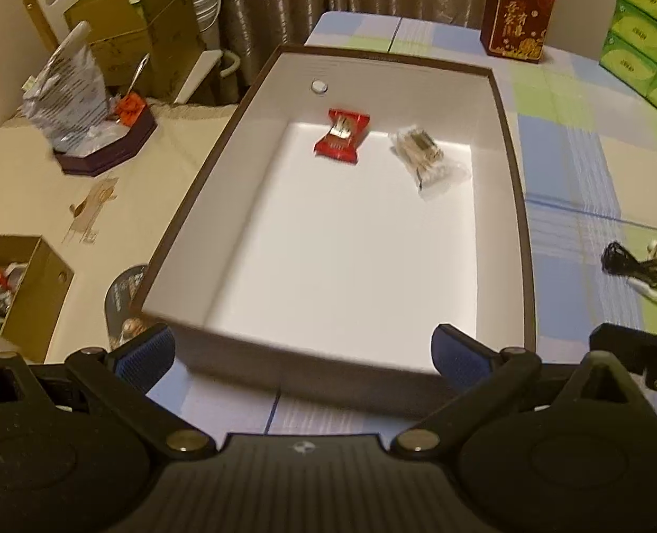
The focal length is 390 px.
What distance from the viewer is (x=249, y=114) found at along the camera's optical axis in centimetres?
37.1

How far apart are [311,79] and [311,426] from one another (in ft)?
1.28

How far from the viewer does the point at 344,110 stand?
0.48m

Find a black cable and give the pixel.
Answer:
(634, 265)

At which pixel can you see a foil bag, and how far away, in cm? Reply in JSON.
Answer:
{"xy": [71, 100], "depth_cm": 86.2}

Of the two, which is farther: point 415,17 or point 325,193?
point 415,17

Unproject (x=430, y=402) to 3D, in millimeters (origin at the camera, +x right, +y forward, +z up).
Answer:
(73, 265, -98)

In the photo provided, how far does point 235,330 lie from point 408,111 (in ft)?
1.09

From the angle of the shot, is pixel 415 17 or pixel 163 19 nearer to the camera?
pixel 163 19

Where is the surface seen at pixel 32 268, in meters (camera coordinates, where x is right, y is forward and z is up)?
(-0.556, 0.594, -0.017)

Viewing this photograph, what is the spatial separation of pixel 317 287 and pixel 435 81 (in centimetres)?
27.5

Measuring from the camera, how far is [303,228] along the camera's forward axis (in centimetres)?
41.9

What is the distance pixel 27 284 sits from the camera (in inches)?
22.81

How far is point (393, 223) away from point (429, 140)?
117 mm

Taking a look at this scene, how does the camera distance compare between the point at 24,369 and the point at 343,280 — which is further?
the point at 343,280

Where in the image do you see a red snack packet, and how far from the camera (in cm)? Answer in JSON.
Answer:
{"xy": [342, 134], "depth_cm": 46.1}

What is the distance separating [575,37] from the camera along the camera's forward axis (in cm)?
99.5

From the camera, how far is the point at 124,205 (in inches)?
32.83

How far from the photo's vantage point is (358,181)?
45.4cm

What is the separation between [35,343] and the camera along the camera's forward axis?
1.958 ft

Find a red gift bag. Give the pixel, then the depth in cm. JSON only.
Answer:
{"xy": [520, 19], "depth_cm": 53.7}
